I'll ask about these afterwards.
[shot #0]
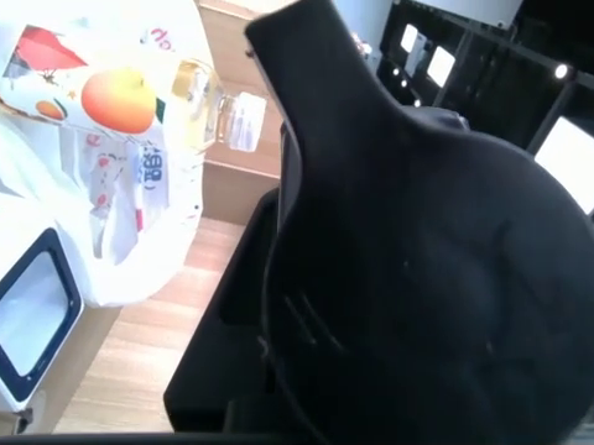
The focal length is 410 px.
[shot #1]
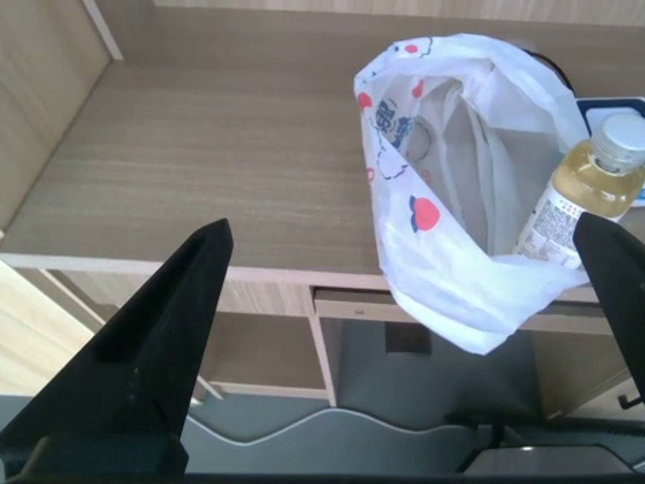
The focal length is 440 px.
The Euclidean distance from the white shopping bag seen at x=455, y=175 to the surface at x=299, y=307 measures 244 mm.
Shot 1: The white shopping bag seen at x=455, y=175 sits 494 mm from the camera.
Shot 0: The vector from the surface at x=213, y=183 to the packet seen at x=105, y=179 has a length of 441 mm.
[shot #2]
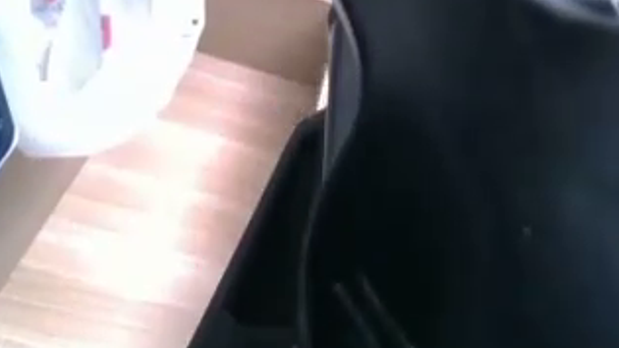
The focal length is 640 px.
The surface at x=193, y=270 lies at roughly 696 mm from the camera.
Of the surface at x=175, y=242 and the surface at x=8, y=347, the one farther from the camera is the surface at x=175, y=242.
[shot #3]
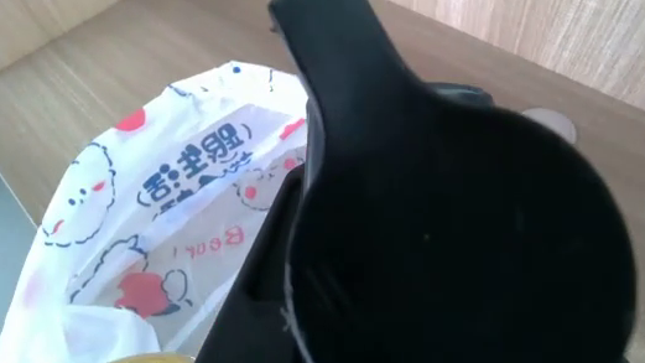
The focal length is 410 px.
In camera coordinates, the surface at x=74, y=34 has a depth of 580 mm.
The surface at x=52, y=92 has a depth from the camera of 514 mm.
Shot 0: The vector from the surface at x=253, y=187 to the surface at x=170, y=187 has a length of 415 mm.
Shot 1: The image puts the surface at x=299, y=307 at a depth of 544 mm.
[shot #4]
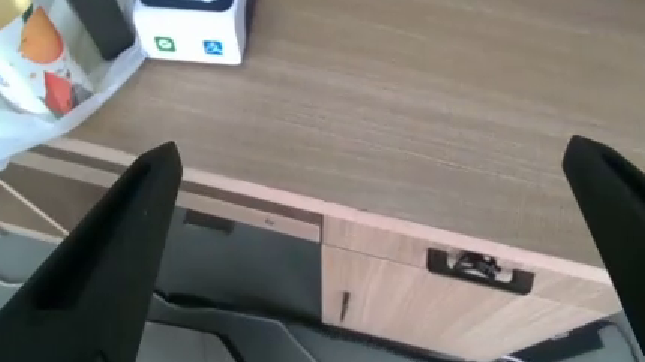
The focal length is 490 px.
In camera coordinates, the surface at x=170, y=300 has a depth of 1073 mm.
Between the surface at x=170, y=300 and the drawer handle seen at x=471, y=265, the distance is 783 mm.
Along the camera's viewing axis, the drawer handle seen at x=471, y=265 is 481 mm out.
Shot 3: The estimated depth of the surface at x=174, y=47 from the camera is 536 mm.
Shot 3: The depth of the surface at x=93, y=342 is 274 mm.
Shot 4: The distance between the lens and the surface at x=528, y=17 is 523 mm.
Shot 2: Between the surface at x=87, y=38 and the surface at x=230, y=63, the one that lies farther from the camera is the surface at x=230, y=63.
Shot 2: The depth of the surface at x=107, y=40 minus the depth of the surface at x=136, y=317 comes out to -122 mm.
